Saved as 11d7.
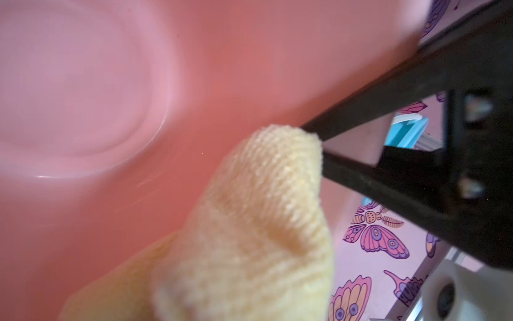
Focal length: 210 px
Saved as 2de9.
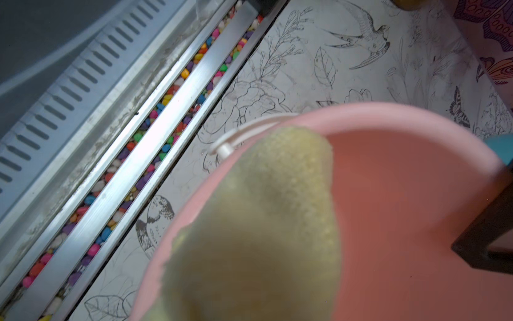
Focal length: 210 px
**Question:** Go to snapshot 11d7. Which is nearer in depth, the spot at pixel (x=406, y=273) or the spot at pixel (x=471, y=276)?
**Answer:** Pretty sure it's the spot at pixel (x=471, y=276).

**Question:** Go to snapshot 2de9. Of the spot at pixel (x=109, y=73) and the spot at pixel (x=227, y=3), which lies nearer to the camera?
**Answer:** It looks like the spot at pixel (x=109, y=73) is nearer.

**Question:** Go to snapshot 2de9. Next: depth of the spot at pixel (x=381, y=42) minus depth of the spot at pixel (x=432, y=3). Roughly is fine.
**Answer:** Just about -56 mm.

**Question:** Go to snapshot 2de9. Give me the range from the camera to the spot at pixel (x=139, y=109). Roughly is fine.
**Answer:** It's 228 mm away.

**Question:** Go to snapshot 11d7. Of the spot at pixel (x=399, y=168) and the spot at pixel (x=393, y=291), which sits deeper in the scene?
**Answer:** My answer is the spot at pixel (x=393, y=291).

